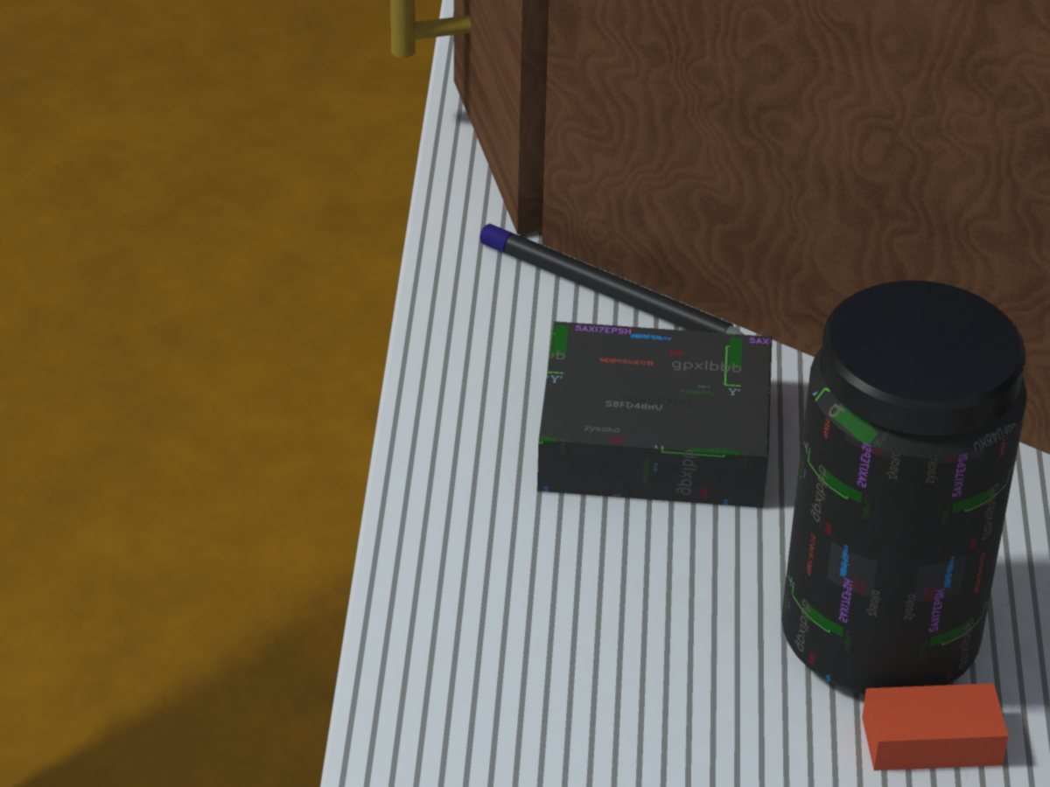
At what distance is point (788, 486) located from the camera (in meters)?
1.05

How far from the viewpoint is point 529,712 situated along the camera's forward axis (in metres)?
0.96

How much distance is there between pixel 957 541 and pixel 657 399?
0.17 metres

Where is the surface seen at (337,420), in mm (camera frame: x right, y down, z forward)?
(-153, 22, 2187)

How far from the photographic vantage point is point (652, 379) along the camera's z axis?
1053mm

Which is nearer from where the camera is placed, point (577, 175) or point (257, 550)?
point (577, 175)

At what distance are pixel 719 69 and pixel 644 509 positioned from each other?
175 millimetres

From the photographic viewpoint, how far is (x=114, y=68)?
8.408 feet

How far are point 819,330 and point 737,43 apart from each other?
0.13 meters

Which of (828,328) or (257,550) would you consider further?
(257,550)

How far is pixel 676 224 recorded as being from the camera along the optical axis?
1.11m

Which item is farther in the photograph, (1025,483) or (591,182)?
(591,182)

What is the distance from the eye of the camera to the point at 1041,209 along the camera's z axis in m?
1.00

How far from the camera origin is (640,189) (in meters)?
1.11

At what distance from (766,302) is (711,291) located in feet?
0.09

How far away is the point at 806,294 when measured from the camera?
3.583 ft

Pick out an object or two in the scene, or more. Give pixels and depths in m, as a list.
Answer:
- jar [903,485]: 0.891 m
- box [656,414]: 1.037 m

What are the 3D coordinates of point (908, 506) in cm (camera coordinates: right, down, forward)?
(12.8, 3.8, 89.7)
